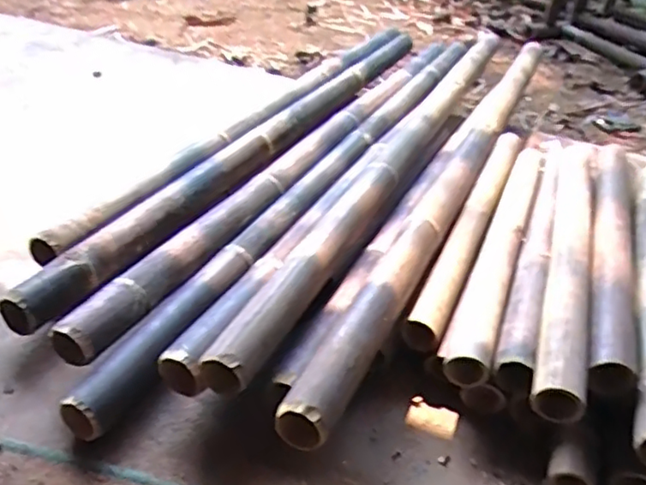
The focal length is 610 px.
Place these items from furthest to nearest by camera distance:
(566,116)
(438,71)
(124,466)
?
(566,116)
(438,71)
(124,466)

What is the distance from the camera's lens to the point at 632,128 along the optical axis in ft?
6.849

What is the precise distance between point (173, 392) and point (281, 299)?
17.6 centimetres

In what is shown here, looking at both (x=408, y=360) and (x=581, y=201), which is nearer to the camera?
(x=408, y=360)

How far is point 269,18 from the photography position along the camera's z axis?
8.201ft

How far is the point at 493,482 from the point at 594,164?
2.205ft

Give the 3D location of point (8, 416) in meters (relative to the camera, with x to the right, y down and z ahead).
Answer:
(-0.383, 0.211, 0.741)

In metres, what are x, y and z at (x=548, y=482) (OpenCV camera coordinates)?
(0.263, 0.280, 0.711)

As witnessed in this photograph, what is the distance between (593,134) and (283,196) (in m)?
1.399

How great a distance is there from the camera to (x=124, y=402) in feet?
2.438

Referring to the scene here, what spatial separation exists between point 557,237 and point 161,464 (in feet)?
2.114

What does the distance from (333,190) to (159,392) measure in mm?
485

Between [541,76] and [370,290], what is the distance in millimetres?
1878

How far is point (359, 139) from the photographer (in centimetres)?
129.0

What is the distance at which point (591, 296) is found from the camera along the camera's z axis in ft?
2.617

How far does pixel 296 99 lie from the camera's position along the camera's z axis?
142.4 cm

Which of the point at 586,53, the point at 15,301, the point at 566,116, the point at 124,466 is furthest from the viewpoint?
the point at 586,53

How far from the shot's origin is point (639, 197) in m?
1.040

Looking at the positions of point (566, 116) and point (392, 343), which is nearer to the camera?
point (392, 343)

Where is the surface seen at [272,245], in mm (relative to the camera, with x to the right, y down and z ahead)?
(-77, 5, 934)

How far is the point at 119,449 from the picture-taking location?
0.702 m

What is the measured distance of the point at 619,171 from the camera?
1.140m
